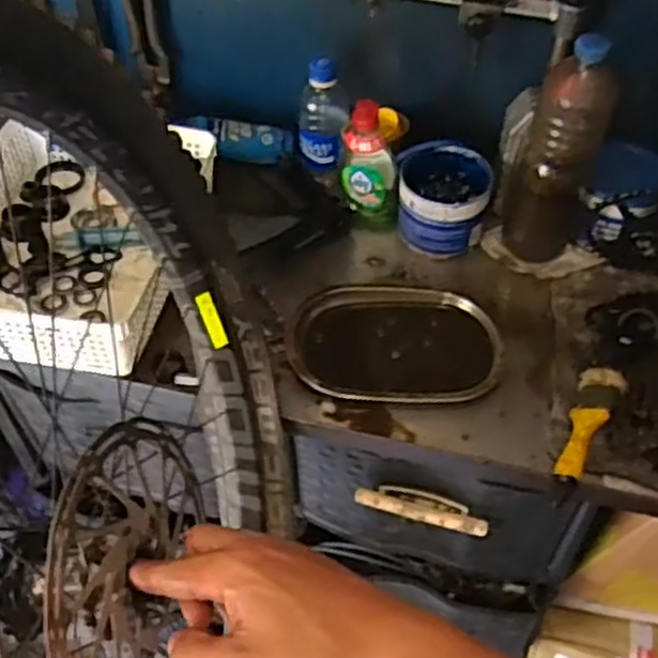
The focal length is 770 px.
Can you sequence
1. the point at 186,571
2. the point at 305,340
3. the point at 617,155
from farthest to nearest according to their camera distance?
the point at 617,155, the point at 305,340, the point at 186,571

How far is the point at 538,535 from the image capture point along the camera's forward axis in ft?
2.787

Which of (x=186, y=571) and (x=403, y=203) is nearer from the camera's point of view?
(x=186, y=571)

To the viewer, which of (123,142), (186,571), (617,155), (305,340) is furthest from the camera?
(617,155)

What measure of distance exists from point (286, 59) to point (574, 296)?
0.453 meters

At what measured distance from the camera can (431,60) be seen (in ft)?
2.949

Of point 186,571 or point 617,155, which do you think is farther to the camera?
point 617,155

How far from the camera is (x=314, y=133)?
934 mm

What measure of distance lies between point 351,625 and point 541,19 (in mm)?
667

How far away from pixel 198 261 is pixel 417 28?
422mm

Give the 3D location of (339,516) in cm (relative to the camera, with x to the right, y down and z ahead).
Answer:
(1.3, 22.3, 92.1)

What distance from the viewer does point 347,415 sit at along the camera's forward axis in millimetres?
760

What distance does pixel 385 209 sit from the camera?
3.019 ft

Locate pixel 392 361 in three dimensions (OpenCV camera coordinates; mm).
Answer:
(66, 33, 805)

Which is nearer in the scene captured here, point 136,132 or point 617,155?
point 136,132

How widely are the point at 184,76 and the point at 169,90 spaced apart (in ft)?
0.095

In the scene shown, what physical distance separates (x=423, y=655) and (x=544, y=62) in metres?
0.668

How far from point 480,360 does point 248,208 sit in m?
0.367

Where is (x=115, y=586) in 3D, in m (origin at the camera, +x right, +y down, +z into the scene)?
(-0.114, 0.137, 0.413)

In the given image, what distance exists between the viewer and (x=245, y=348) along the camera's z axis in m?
0.721

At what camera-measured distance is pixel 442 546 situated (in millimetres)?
895

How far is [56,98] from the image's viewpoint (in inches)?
19.08

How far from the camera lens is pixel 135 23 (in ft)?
3.050
